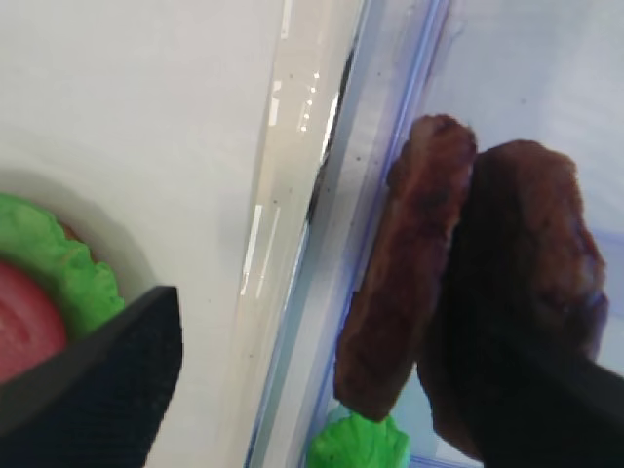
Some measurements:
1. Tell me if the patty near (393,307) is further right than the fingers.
Yes.
